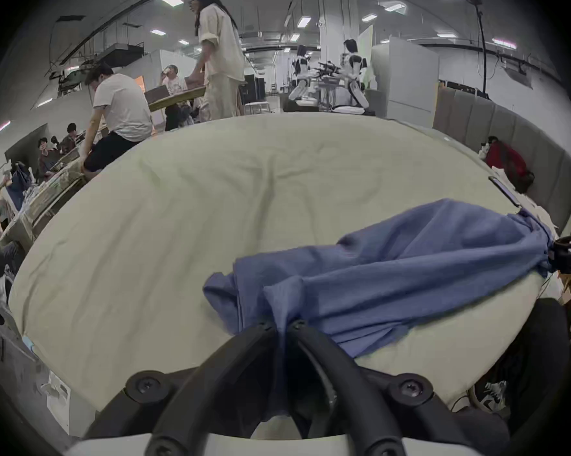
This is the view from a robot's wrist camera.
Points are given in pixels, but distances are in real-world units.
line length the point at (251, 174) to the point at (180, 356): 0.268m
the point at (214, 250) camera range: 0.174m
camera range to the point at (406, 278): 0.116m
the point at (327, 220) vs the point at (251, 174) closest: the point at (327, 220)
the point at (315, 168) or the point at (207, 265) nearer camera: the point at (207, 265)
